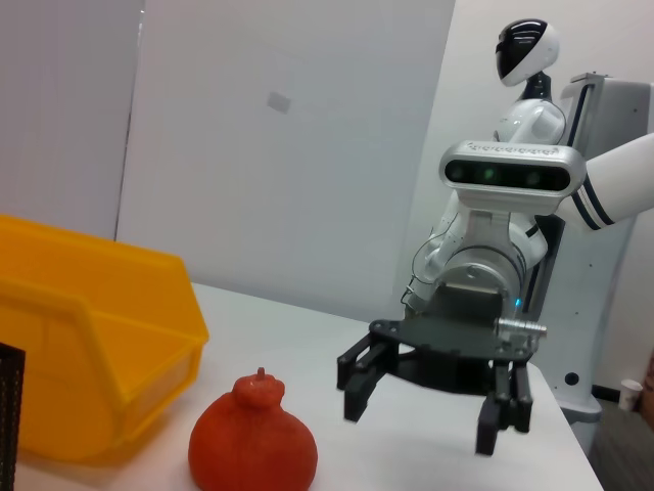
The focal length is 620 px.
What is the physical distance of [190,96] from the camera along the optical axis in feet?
2.808

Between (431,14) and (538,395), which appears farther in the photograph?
(431,14)

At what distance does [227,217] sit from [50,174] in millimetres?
248

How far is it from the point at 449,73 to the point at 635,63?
736mm

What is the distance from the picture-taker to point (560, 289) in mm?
2043

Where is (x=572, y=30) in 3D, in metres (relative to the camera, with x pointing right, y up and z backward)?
(1.007, 0.871, -2.507)

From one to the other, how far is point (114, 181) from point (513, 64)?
5.089 ft

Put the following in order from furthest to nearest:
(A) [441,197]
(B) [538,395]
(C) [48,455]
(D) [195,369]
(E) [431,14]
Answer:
(A) [441,197]
(E) [431,14]
(B) [538,395]
(D) [195,369]
(C) [48,455]

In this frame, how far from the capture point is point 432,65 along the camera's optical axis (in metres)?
0.826

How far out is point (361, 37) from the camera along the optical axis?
2.699 ft

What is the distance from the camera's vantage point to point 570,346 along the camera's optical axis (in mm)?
2085

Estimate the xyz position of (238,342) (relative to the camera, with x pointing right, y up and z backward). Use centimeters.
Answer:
(-9.0, -10.4, -69.0)

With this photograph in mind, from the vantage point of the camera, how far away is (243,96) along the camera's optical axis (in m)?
0.850

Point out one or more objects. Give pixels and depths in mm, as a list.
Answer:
- orange [253,445]: 391 mm
- yellow trash can [92,327]: 383 mm

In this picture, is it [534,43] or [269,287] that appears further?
[534,43]

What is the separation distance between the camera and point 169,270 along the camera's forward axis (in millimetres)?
510

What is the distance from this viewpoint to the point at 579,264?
200.8 cm

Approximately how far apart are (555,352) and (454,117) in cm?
102.6
